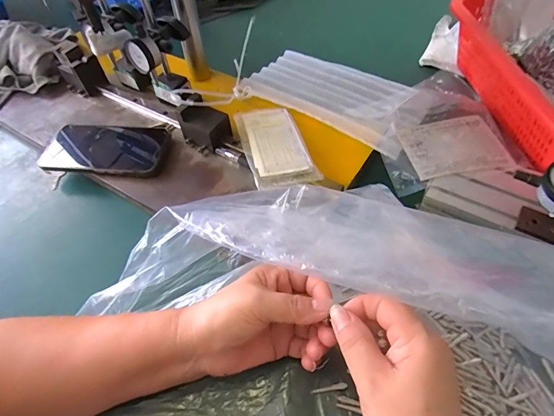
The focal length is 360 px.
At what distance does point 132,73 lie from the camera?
527mm

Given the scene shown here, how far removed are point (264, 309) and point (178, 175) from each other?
0.774 ft

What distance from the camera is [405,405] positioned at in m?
0.205

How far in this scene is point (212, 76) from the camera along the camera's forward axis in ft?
1.810

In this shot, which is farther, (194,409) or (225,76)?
(225,76)

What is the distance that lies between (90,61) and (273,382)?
49.9cm

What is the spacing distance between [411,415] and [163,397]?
0.209 metres

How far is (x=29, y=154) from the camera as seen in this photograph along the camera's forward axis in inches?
20.12

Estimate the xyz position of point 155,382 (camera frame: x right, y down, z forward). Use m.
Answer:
(-0.098, 0.140, 0.286)

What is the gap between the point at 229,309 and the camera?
269 millimetres

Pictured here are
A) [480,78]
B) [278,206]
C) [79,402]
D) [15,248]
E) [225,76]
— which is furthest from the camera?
[225,76]

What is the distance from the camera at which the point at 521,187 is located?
0.372m

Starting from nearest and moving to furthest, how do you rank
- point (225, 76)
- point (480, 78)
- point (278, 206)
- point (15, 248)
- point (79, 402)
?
point (79, 402) → point (278, 206) → point (15, 248) → point (480, 78) → point (225, 76)

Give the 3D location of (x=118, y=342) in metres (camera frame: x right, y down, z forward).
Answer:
(-0.123, 0.105, 0.277)

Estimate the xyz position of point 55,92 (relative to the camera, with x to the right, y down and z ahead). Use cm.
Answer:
(-34.6, -18.0, 55.5)

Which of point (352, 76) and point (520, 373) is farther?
point (352, 76)

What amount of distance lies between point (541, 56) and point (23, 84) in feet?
2.456

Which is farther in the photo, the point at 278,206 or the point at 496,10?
the point at 496,10

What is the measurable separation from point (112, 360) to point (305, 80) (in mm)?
444

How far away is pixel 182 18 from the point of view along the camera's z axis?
478 mm

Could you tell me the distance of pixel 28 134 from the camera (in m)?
0.507

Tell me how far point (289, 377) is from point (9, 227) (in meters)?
0.381

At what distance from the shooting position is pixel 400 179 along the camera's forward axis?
406 mm
